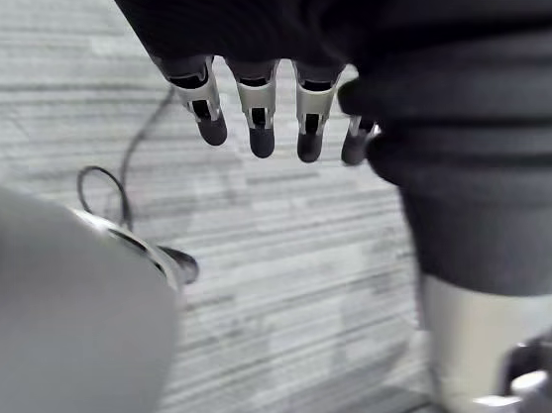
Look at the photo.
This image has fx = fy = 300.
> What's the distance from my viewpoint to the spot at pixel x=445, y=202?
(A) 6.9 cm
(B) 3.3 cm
A
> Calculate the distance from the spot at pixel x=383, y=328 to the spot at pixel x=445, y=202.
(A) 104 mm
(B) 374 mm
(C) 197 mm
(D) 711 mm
D
